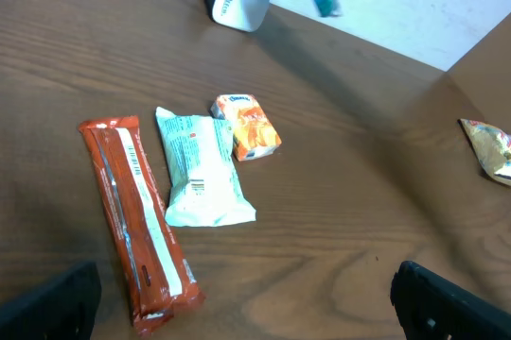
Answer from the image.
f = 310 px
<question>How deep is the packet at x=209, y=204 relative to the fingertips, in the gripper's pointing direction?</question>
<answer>14.1 centimeters</answer>
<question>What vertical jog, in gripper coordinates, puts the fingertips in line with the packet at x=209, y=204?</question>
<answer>down 6.2 centimeters</answer>
